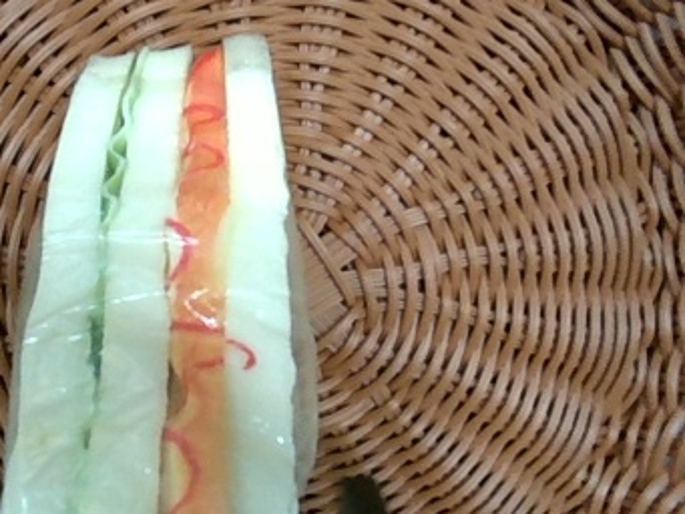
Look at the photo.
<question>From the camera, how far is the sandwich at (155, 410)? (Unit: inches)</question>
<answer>5.1 in</answer>
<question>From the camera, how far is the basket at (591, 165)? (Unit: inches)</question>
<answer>9.0 in</answer>
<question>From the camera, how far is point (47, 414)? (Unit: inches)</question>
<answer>5.0 in</answer>
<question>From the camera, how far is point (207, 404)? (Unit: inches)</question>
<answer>5.2 in</answer>
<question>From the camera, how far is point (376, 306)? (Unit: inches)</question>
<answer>8.7 in</answer>
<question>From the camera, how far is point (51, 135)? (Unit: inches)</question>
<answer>8.0 in</answer>
